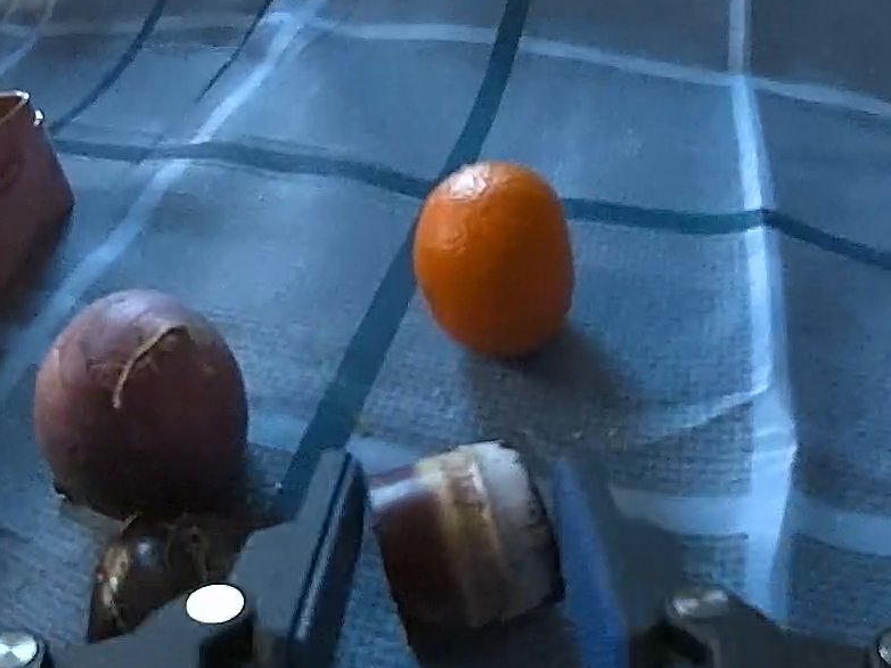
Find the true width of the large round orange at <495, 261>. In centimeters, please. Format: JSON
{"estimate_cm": 3.8}
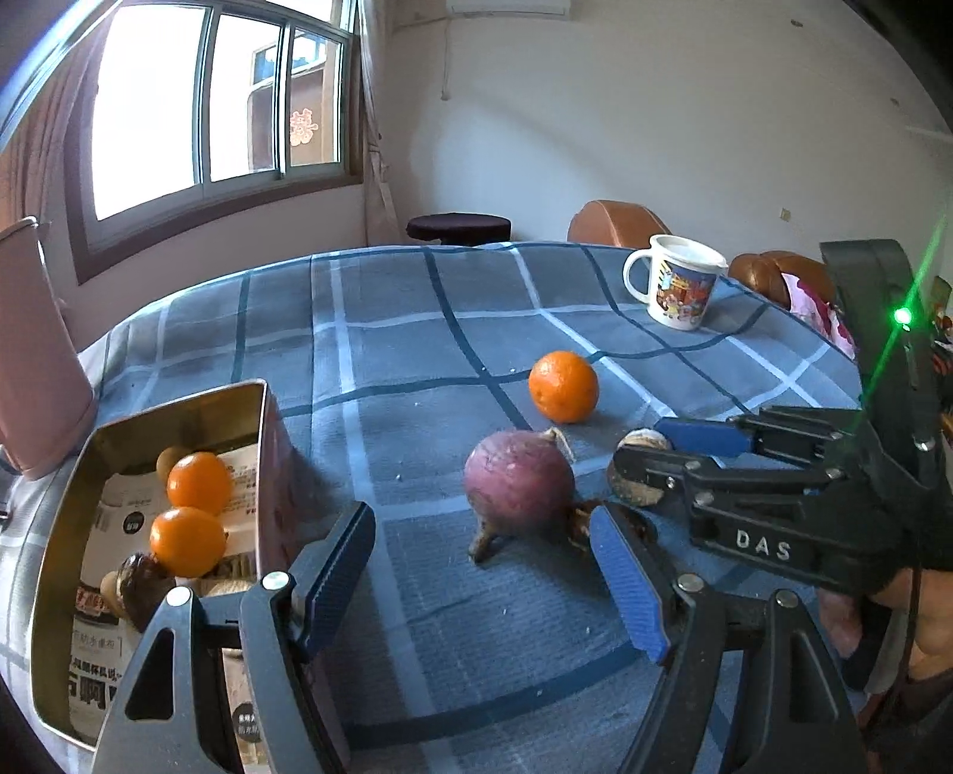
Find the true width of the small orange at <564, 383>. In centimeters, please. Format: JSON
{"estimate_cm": 4.4}
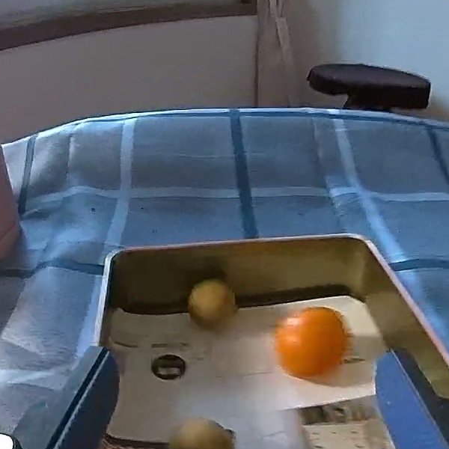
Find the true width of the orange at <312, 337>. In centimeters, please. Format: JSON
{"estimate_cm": 3.7}
